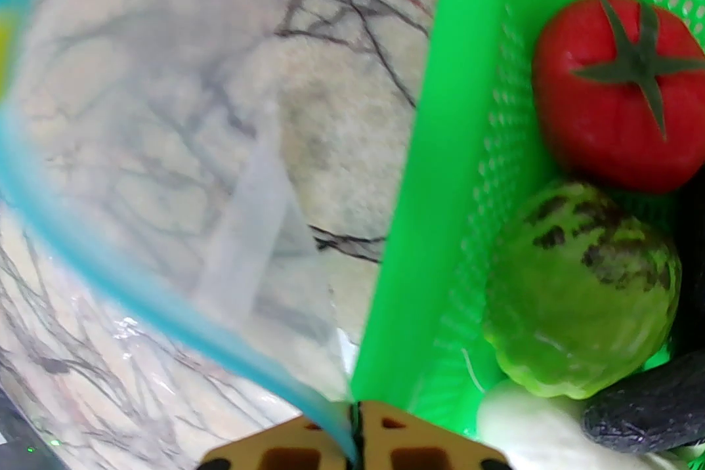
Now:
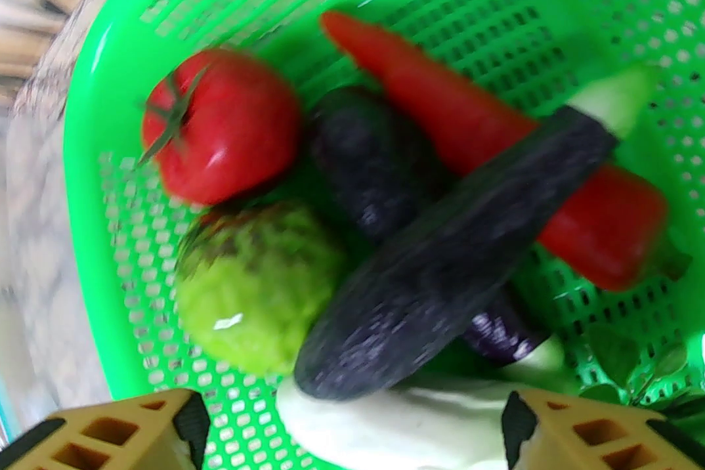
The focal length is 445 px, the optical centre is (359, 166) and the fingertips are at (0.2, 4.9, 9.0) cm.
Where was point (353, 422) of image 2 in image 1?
[588, 463]
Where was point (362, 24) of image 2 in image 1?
out of view
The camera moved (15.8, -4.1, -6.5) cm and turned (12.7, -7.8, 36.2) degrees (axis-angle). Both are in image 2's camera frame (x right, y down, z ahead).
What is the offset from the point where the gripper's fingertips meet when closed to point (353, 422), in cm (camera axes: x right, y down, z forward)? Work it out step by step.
Same point in image 1: (588, 463)
Lens distortion: too large to triangulate
Depth by eye ≈ 14.5 cm
Right of the camera ≈ -0.2 cm
Down from the camera ≈ 9.6 cm
From the fingertips = (right, down, depth) − fingertips = (-0.2, 9.6, 14.5) − (0.2, 4.9, 9.0) = (-0.4, 4.7, 5.5) cm
Would closing now pinch that exact spot? no
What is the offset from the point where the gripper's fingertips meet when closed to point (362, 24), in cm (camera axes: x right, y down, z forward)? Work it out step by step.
Same point in image 1: out of view, so can't triangulate
Depth by eye ≈ 19.0 cm
Right of the camera ≈ 0.2 cm
Down from the camera ≈ -6.3 cm
From the fingertips = (right, down, depth) − fingertips = (0.2, -6.3, 19.0) − (0.2, 4.9, 9.0) = (0.0, -11.2, 10.0) cm
Would closing now pinch that exact spot? no
